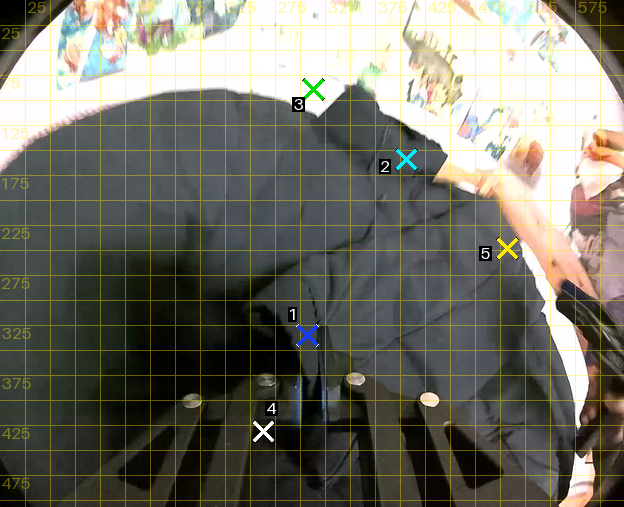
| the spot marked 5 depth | 10 inches |
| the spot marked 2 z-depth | 10 inches |
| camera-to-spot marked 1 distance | 4 inches |
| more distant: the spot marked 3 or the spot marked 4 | the spot marked 3 |
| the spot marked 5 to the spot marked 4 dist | 14 inches |
